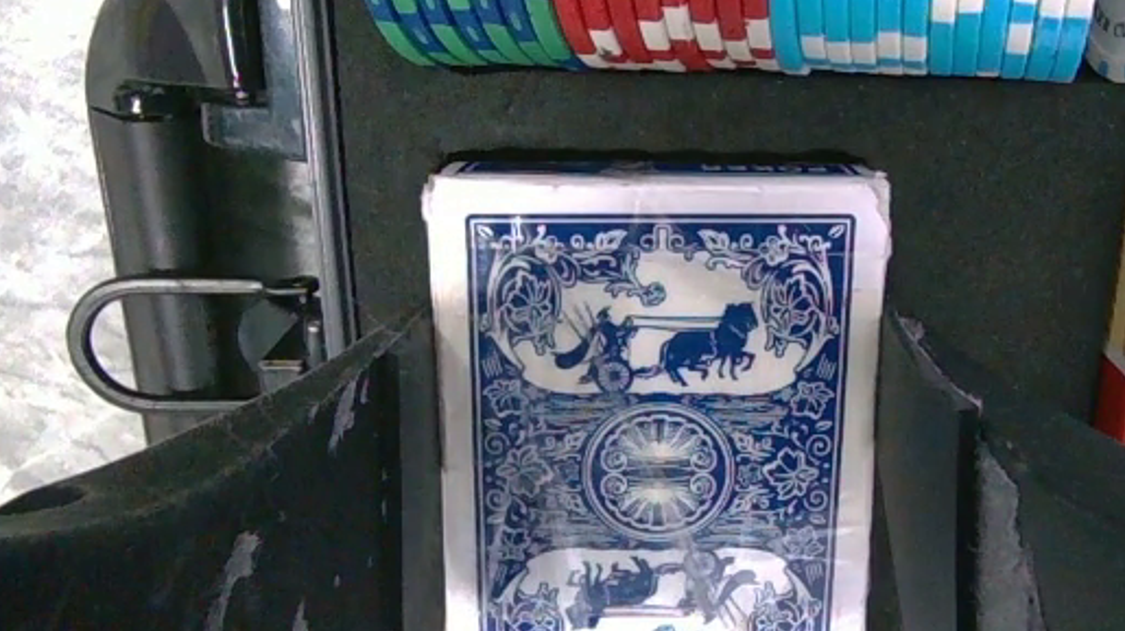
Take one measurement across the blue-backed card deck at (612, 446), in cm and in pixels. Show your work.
Physical span: about 6.3 cm
Opposite edges: (444, 446), (872, 446)
Apparent span = 872 - 444 = 428 px
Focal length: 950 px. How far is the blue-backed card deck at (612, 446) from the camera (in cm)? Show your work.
Depth = focal length * physical span / apparent span = 950 * 6.3 / 428 = 14.0 cm
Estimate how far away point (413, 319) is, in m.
0.140
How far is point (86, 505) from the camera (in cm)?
7.5
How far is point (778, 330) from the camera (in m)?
0.135
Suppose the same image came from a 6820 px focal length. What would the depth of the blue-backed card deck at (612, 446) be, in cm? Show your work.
Depth = focal length * physical span / apparent span = 6820 * 6.3 / 428 = 100.4 cm
